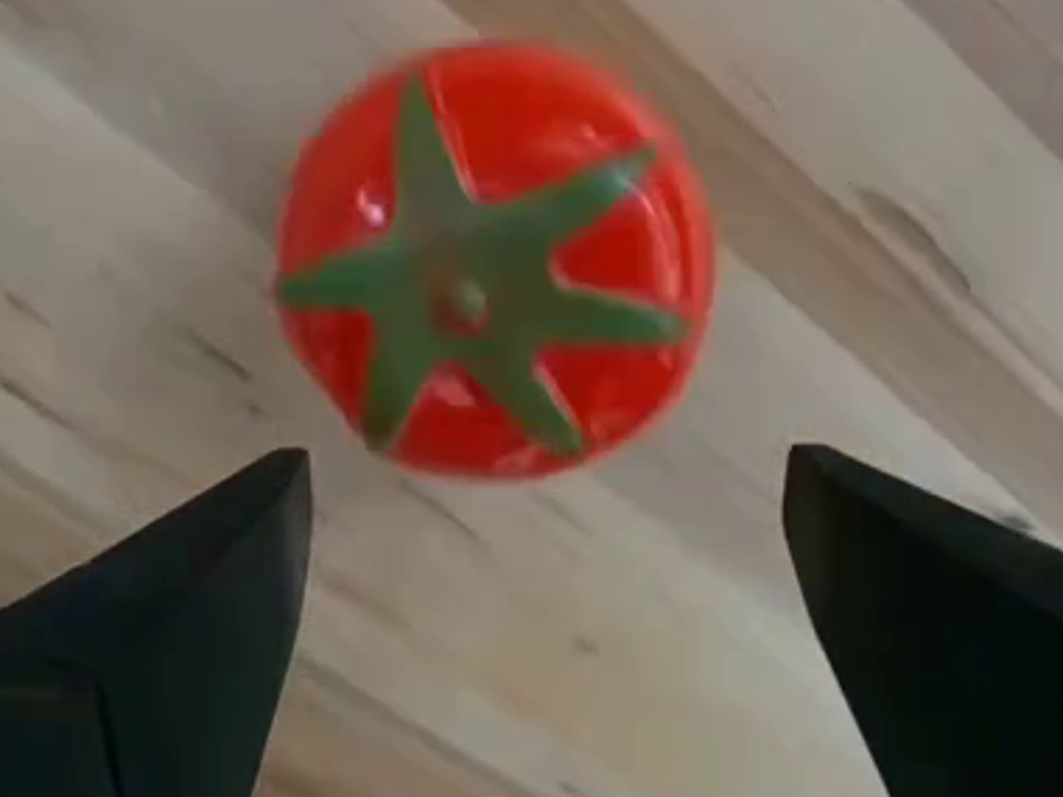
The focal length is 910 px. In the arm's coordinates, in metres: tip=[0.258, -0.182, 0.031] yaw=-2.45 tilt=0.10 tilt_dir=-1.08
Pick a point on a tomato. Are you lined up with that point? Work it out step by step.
Tomato: pixel (496, 261)
Going straight down, the gripper lands at: (560, 483)
Offset right in the image ≈ -0.008 m
Offset up in the image ≈ 0.028 m
Image right, in the arm's axes = (cos(yaw), sin(yaw)) = (cos(-2.45), sin(-2.45)) = (-0.770, -0.638)
Image up, in the arm's axes = (-sin(yaw), cos(yaw)) = (0.638, -0.770)
Move = offset right × image right + offset up × image up = -0.008 × (-0.770, -0.638) + 0.028 × (0.638, -0.770) = (0.024, -0.016) m
New position = tip + move = (0.258, -0.182) + (0.024, -0.016) = (0.282, -0.198) m
Length of the move = √(0.024² + (-0.016)²) = 0.029 m
Lined up (within 0.02 m)? 0.029 ≥ 0.02, so no
